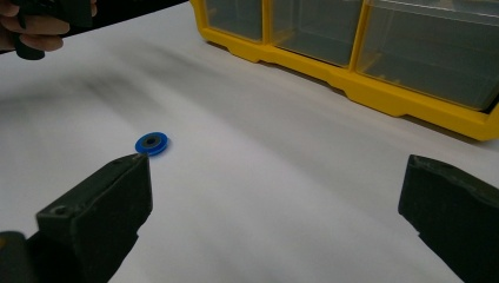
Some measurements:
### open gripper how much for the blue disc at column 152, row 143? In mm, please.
Approx. 30 millimetres.

